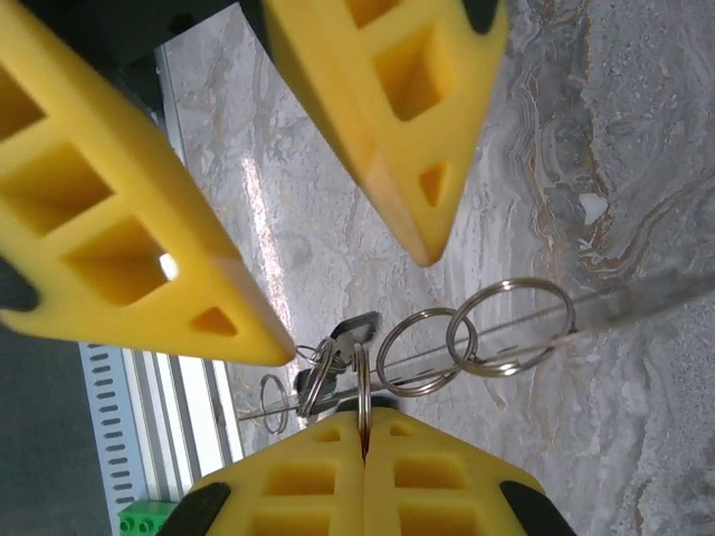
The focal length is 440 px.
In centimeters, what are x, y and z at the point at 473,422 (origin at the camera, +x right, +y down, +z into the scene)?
(8.2, 11.0, 31.1)

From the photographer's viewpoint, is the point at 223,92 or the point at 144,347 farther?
the point at 223,92

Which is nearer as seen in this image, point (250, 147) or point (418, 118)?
point (418, 118)

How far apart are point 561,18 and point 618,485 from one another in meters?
0.329

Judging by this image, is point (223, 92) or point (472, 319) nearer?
point (472, 319)

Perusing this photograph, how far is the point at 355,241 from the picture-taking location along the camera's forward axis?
1.084ft

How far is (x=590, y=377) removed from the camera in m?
0.299

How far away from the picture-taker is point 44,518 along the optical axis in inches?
14.68

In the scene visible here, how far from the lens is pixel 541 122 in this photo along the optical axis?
31.0cm

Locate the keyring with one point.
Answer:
(361,377)

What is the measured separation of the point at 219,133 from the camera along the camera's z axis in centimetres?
35.3

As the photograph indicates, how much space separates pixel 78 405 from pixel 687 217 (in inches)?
19.41

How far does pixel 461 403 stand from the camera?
31.3cm

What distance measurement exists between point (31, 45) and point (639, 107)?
0.351m

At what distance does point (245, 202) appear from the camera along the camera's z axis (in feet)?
1.138

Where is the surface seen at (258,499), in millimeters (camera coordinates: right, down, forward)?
(-14, 32, 60)

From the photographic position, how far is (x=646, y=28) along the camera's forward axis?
0.983 feet

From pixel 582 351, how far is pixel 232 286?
299mm
